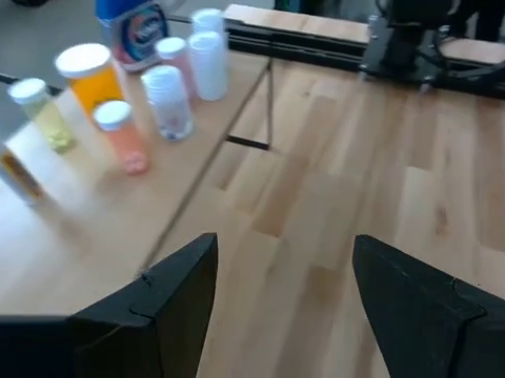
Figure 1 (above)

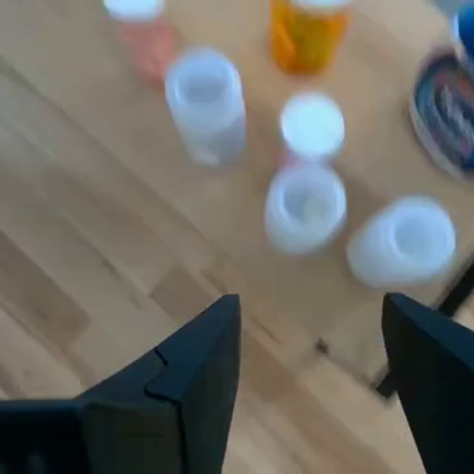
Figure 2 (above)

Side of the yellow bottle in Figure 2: right.
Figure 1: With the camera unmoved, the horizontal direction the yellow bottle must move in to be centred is right.
